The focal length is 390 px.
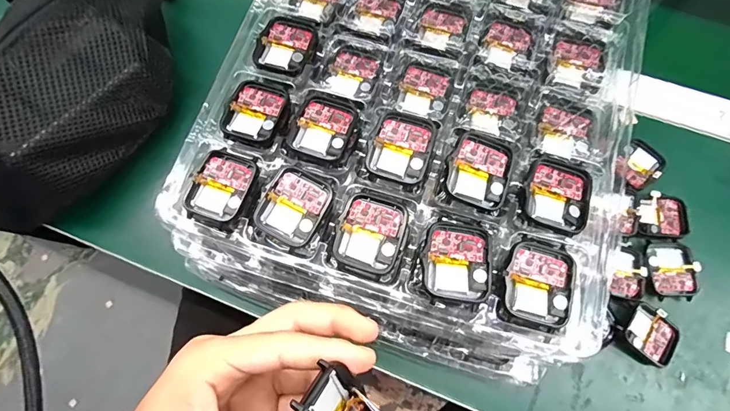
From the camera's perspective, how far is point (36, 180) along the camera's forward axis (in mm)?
307

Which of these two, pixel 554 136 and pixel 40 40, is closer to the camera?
pixel 554 136

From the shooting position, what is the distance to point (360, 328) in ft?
0.692

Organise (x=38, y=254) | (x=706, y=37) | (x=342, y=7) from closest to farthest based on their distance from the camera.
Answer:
(x=342, y=7), (x=706, y=37), (x=38, y=254)

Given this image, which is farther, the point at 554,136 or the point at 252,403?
the point at 554,136

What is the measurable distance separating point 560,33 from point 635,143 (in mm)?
141

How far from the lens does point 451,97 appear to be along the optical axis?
0.862ft

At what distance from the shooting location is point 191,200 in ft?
0.791

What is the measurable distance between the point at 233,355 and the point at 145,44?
0.290 meters

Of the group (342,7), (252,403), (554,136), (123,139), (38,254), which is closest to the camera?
(252,403)

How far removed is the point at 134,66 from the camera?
330 mm

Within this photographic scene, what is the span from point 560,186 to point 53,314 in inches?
48.83

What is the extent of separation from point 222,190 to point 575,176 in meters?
0.217

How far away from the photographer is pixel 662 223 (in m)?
0.325

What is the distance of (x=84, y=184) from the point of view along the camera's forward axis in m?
0.337

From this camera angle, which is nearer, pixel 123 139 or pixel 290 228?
pixel 290 228

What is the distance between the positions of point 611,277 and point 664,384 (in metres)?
0.087

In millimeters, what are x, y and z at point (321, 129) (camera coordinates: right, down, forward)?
(-28, -49, 252)

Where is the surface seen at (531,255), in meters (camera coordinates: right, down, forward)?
(0.095, 0.028, 0.221)

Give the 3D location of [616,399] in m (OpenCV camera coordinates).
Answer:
(0.191, 0.148, 0.296)

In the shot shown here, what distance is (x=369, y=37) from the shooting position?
0.928 feet

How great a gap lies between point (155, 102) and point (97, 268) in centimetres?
91.7

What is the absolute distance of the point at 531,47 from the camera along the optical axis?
0.277 metres
